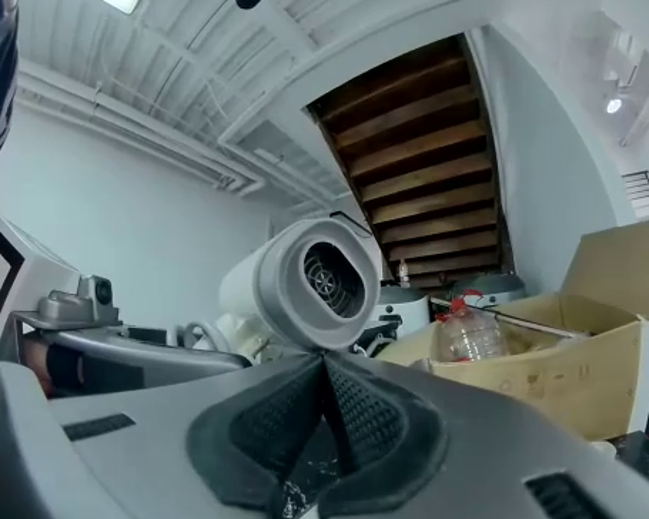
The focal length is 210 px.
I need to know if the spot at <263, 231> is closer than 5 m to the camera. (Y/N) Y
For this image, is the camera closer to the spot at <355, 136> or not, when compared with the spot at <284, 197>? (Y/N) Y
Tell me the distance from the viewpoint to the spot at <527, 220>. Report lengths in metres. 1.26
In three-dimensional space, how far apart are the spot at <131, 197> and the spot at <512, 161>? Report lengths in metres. 3.18
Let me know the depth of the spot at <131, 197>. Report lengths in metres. 1.50
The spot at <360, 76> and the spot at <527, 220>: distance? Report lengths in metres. 1.70
